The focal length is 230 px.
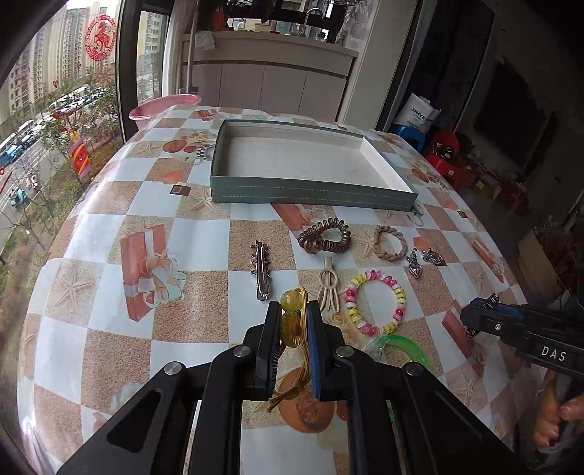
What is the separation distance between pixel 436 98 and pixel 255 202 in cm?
227.6

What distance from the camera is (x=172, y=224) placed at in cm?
21.2

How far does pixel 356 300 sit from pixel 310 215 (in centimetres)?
11.7

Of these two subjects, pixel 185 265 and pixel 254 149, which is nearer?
pixel 185 265

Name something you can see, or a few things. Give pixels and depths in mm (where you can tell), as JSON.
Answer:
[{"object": "beige clip", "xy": [329, 287], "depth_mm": 198}, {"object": "yellow beaded hair tie", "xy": [291, 322]}, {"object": "brown spiral hair tie", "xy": [325, 236]}, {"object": "pink-yellow spiral tie", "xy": [376, 303]}, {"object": "empty grey-green box", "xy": [310, 194], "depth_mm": 265}, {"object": "green bangle", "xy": [405, 347]}]

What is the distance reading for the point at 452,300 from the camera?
22.2 cm

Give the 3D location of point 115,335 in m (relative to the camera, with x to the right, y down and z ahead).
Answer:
(-0.141, 0.067, 0.126)

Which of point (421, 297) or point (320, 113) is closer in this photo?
point (421, 297)

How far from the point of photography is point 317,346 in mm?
83

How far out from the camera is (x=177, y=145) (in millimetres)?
315

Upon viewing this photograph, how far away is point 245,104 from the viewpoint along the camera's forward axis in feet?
4.345

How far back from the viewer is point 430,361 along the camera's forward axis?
167mm

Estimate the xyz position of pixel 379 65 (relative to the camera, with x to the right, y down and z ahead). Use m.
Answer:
(0.562, -1.222, 1.038)

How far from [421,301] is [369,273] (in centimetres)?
7.1

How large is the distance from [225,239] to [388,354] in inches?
7.42

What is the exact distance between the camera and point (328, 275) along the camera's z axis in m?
0.210

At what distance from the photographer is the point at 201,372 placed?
2.78 inches

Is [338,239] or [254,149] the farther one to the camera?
[254,149]
